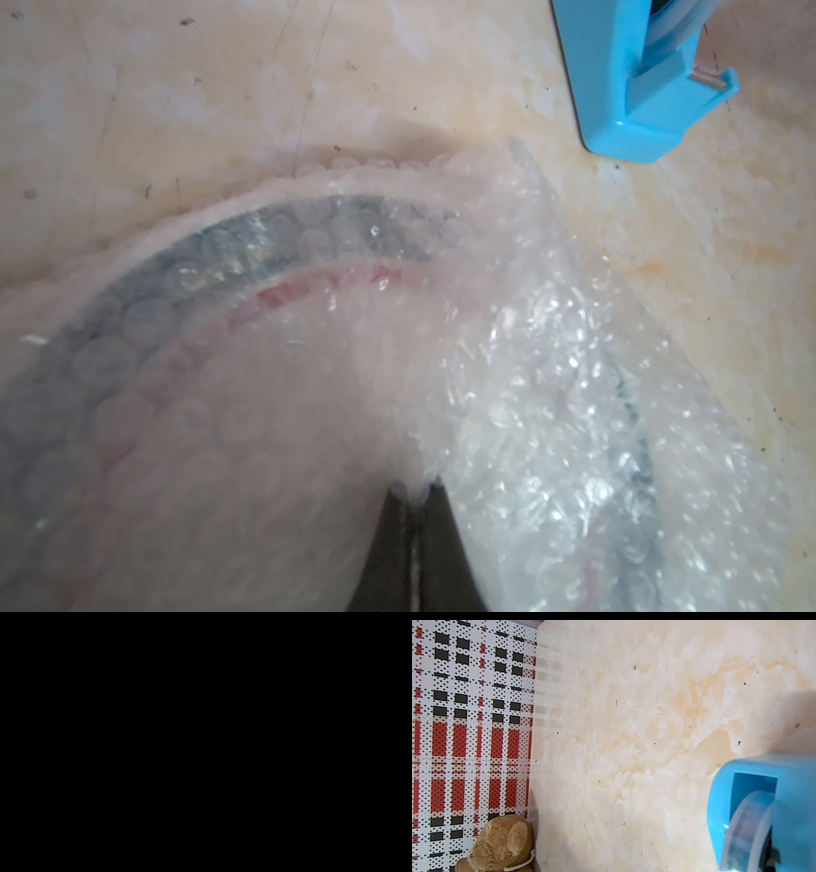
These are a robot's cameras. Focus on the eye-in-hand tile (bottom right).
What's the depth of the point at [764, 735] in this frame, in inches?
About 5.6 in
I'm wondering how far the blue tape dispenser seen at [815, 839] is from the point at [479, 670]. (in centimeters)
About 77.4 cm
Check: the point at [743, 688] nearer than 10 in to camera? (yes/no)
Yes
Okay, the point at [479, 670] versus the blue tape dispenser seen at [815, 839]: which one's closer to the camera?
The blue tape dispenser seen at [815, 839]
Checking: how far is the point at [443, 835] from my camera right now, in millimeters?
About 723 mm
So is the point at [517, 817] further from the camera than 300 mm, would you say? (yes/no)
Yes
